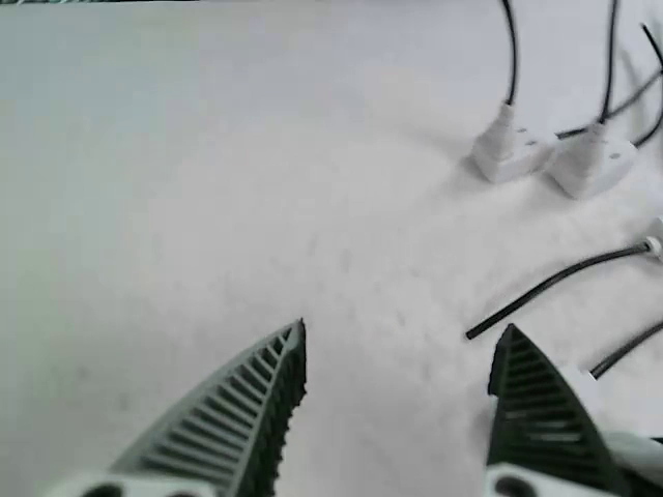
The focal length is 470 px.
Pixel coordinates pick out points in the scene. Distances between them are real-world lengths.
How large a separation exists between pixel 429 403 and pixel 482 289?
0.067 m

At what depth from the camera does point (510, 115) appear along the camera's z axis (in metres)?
0.255

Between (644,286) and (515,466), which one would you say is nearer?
(515,466)

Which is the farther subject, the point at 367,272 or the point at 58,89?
the point at 58,89

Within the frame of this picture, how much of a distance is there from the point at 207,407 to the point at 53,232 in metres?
0.228

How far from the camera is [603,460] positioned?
0.080m

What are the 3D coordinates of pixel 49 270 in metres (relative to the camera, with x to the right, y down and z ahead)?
(-0.152, 0.016, 0.265)

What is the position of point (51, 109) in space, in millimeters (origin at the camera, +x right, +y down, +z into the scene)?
(-184, -91, 322)

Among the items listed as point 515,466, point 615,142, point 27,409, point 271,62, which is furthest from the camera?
point 271,62

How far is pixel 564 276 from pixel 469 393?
0.273ft

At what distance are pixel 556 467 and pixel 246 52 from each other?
12.64 inches

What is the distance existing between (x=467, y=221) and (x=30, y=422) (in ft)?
0.823

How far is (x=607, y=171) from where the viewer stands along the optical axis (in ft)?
0.882

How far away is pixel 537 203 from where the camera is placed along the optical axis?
0.906 feet

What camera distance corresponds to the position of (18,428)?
22.8cm

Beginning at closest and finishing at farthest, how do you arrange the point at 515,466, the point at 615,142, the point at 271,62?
the point at 515,466
the point at 615,142
the point at 271,62

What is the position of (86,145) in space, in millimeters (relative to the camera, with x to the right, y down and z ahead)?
(-151, -63, 305)

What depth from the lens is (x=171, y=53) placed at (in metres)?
0.339

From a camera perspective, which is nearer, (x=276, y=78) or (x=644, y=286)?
(x=644, y=286)

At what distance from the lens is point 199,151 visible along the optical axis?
0.298 metres

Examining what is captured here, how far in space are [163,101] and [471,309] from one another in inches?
9.33

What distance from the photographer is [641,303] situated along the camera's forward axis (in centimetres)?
25.2

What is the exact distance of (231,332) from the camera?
9.73 inches
